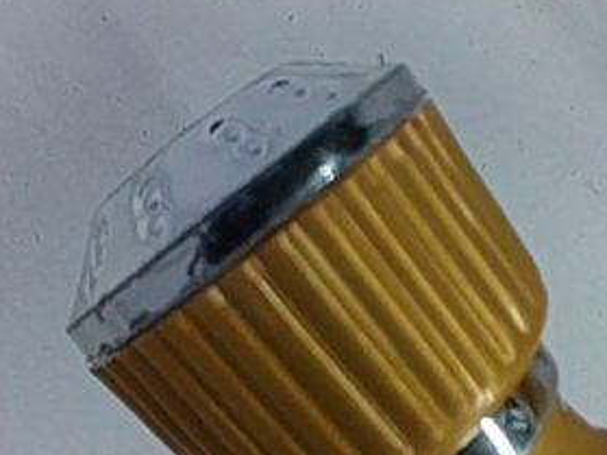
### Which one is less deep in the scene, the spot at pixel x=170, y=355 or the spot at pixel x=329, y=16?
The spot at pixel x=170, y=355.

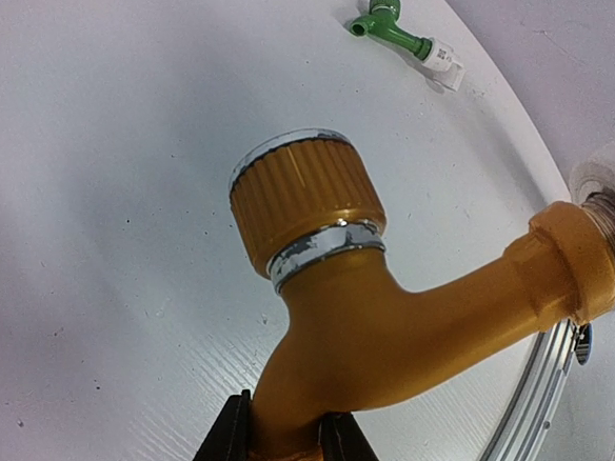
### Which one is less deep in the scene, the spot at pixel x=82, y=373 or the spot at pixel x=420, y=56?
The spot at pixel x=82, y=373.

